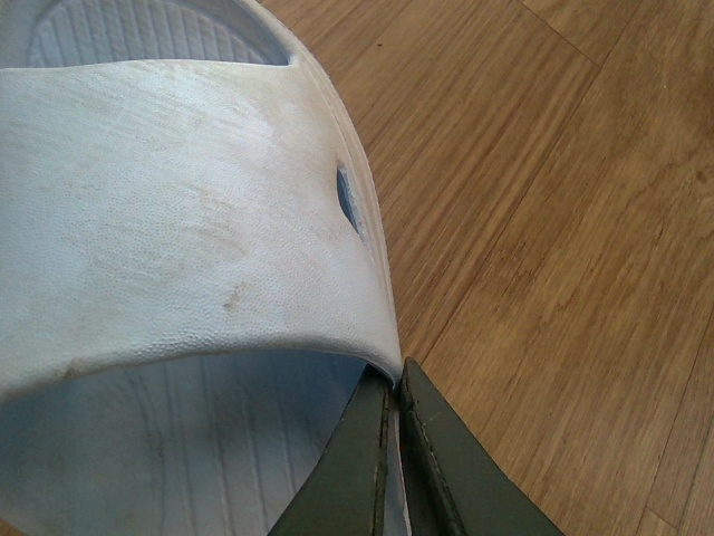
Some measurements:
Which one is more in the foreground, the spot at pixel <214, 46> or the spot at pixel <47, 209>? Answer in a sentence. That would be the spot at pixel <47, 209>.
Which one is more in the foreground, the spot at pixel <173, 220> or the spot at pixel <587, 321>? Answer in a sentence. That would be the spot at pixel <173, 220>.
Which one is more in the foreground, the spot at pixel <124, 46> or the spot at pixel <402, 49>? Answer in a sentence. That would be the spot at pixel <124, 46>.
What's the range from the camera to the spot at pixel <39, 169>? Tell me briefly. Roughly 75 millimeters.
